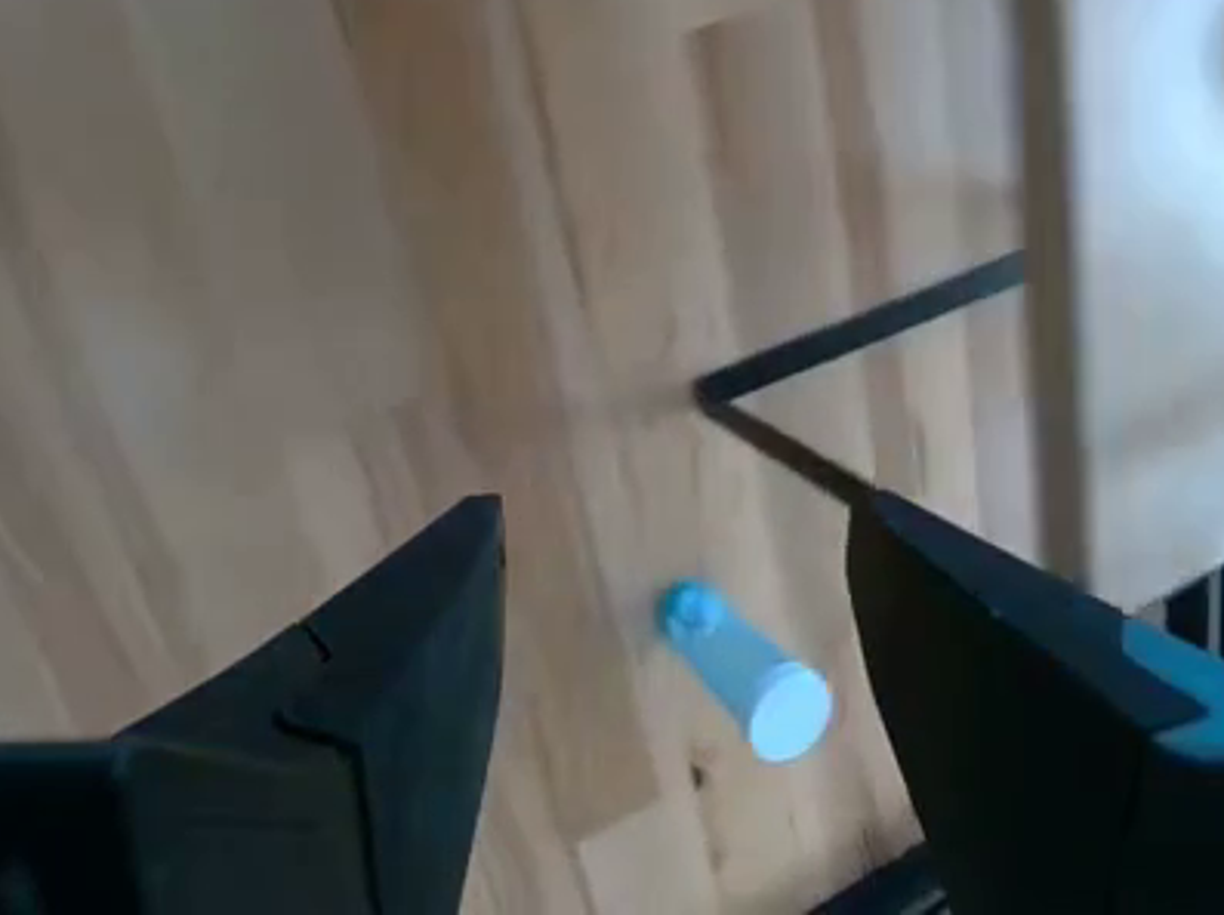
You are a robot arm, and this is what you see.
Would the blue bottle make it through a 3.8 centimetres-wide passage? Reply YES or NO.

YES.

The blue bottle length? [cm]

6.7

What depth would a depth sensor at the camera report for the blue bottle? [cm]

28.0

